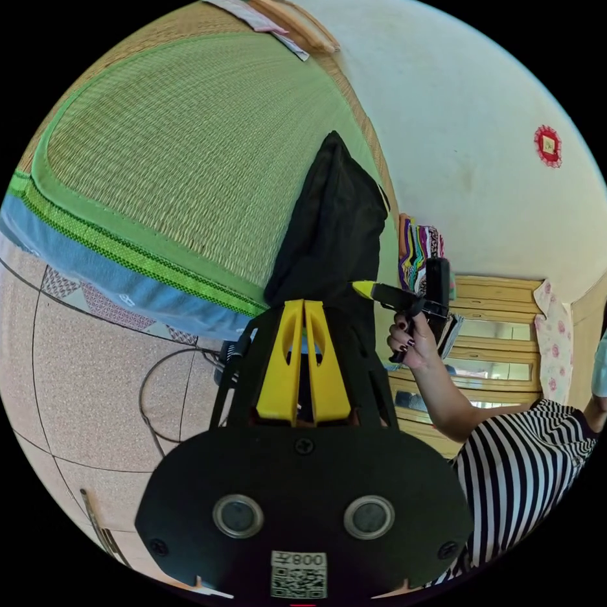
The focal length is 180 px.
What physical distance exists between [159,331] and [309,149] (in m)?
0.70

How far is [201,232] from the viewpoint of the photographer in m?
0.14

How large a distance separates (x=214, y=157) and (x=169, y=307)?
0.15 meters

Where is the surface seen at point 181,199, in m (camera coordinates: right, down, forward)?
(-0.101, -0.087, 0.117)

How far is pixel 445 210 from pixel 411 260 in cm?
47.1

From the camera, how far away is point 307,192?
243 millimetres

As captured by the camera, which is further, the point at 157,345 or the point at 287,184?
the point at 157,345

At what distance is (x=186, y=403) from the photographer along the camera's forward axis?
2.026 feet

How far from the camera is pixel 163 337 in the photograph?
548mm

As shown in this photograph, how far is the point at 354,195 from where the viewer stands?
344mm

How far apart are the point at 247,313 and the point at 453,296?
160.4 centimetres

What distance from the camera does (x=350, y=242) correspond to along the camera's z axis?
316 mm

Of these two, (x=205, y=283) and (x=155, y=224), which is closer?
(x=155, y=224)

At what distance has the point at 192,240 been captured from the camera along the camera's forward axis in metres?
0.13

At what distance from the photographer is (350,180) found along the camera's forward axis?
0.33 metres

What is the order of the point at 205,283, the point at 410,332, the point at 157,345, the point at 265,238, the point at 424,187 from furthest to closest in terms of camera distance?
the point at 424,187 → the point at 157,345 → the point at 410,332 → the point at 265,238 → the point at 205,283

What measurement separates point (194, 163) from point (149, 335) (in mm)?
637

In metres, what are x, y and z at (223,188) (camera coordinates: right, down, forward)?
(-0.078, -0.113, 0.148)

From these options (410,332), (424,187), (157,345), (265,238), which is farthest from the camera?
(424,187)

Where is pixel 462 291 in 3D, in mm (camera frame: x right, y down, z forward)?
(1564, -131, 1377)

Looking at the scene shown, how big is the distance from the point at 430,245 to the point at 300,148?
105.5 cm

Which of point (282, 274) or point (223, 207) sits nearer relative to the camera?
point (223, 207)

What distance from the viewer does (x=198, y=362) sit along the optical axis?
670 mm
